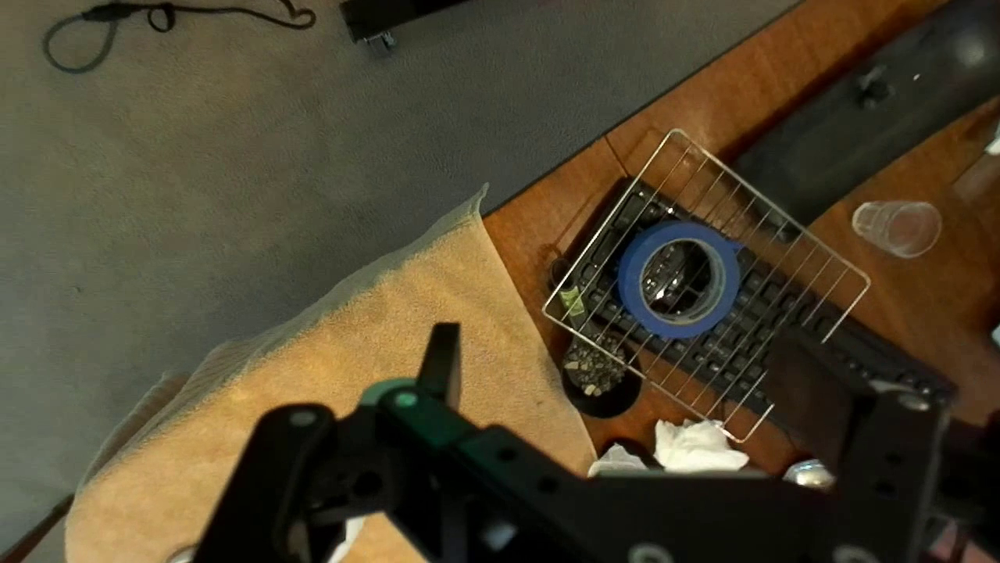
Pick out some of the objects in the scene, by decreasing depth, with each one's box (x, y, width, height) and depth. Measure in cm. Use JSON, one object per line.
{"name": "orange towel", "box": [66, 203, 528, 360], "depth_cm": 62.4}
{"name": "white crumpled tissue", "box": [654, 421, 94, 52], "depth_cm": 61.3}
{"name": "black keyboard", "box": [571, 182, 384, 232], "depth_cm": 58.4}
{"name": "metal wire rack", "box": [543, 130, 327, 313], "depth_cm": 57.7}
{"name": "clear plastic cup", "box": [852, 201, 90, 57], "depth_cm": 53.3}
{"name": "blue tape roll", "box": [618, 221, 123, 118], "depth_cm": 51.7}

